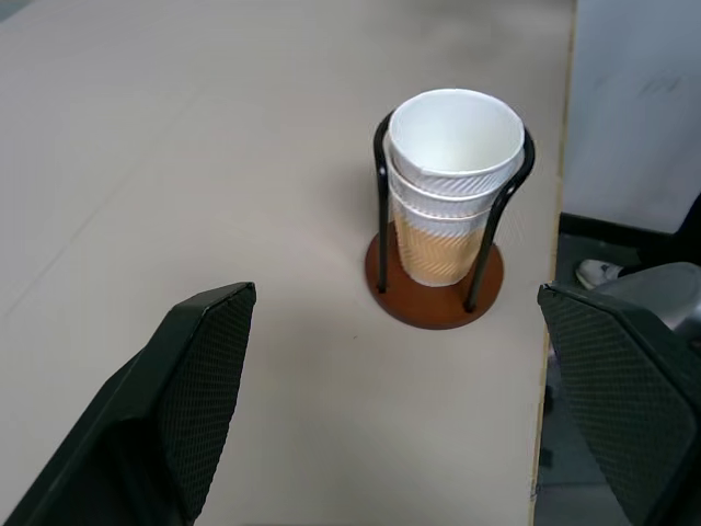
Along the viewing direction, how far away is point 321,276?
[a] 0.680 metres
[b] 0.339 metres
[b] 0.339 metres
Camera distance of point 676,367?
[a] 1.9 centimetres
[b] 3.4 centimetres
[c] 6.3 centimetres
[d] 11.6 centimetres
[c] 6.3 centimetres
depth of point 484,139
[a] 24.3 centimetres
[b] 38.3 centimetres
[a] 24.3 centimetres
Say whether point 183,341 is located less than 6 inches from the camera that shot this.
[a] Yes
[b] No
[a] Yes
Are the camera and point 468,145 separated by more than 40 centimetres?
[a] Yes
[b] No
[b] No
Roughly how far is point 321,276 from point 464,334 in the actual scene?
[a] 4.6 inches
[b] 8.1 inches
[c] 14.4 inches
[a] 4.6 inches
